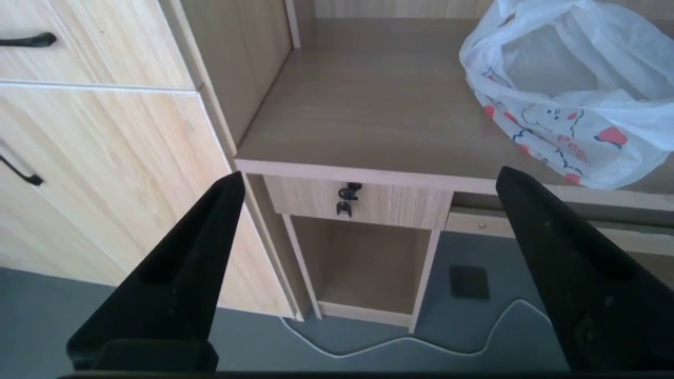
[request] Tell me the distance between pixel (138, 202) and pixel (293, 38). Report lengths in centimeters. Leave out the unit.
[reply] 42.8
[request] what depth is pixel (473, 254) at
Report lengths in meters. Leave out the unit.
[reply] 1.126
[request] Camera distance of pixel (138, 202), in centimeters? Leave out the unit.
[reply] 63.8
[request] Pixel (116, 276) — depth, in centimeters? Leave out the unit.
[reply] 96.5
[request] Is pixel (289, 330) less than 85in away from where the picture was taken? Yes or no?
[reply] Yes.
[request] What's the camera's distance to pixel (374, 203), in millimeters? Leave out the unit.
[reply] 542
